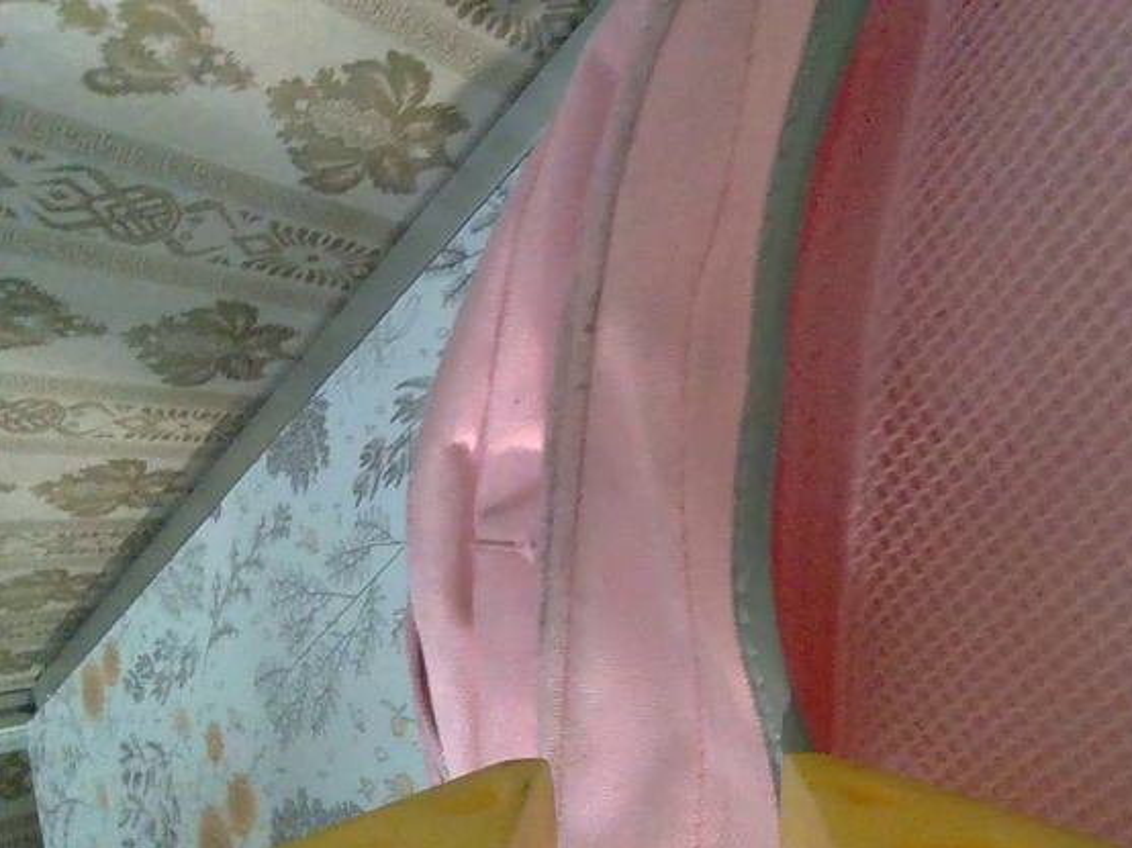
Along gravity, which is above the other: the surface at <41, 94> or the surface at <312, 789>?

the surface at <41, 94>

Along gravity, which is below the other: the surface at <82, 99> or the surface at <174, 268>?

the surface at <174, 268>

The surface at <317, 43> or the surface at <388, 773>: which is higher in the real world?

the surface at <317, 43>

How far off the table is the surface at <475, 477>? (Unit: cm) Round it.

7cm

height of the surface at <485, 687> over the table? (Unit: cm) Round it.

8cm

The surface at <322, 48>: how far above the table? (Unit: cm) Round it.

5cm

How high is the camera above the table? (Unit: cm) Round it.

19cm

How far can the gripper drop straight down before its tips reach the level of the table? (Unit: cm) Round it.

12cm

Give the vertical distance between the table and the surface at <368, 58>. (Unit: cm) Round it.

4cm

